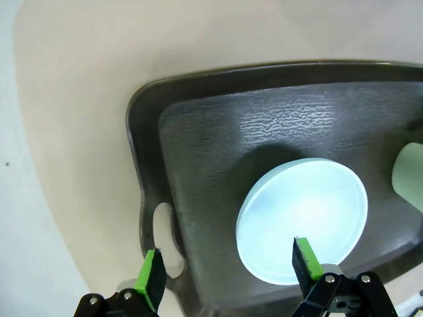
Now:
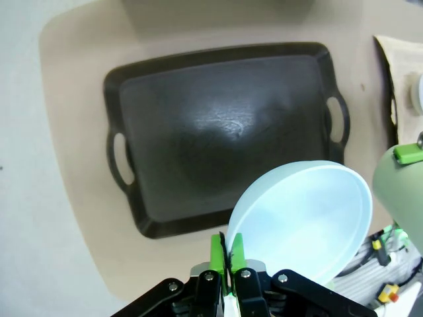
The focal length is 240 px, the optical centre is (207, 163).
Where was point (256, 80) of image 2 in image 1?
[392, 126]
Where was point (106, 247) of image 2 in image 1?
out of view
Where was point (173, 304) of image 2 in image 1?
on the gripper
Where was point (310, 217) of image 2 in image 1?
out of view
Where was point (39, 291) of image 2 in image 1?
out of view
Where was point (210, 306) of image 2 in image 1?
on the gripper
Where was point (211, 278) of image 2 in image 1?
on the gripper
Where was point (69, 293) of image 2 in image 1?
out of view
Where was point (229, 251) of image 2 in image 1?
on the gripper
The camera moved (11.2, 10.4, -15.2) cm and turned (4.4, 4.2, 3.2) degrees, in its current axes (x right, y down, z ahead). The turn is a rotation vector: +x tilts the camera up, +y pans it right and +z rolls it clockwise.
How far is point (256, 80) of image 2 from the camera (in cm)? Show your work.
Same point in image 1: (392, 126)
Lens distortion: too large to triangulate
Depth ≈ 38.9 cm
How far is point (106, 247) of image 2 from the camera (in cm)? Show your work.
Same point in image 1: out of view, so can't triangulate
Depth ≈ 40.3 cm
